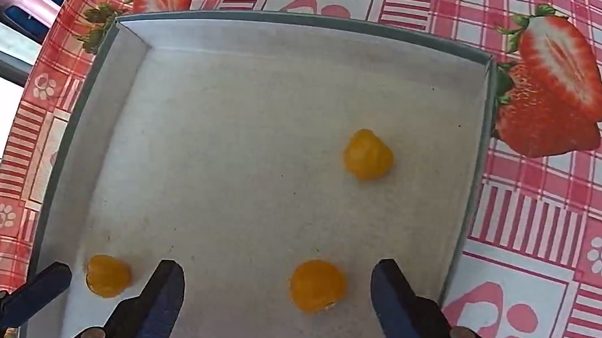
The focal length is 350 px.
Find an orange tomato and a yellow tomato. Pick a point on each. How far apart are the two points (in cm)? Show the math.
Orange tomato: at (368, 157), depth ≈ 13.1 cm
Yellow tomato: at (318, 283), depth ≈ 12.7 cm
Difference in the image plane ≈ 5.1 cm
Depth difference = 13.1 − 12.7 = 0.4 cm
Total distance = √(difference in the image plane² + depth difference²) = √(5.1² + 0.4²) = 5.1 cm
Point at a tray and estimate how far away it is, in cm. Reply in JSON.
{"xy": [210, 127], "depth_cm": 18.0}
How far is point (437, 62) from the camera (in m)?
0.122
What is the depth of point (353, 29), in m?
0.129
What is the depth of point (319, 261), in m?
0.132
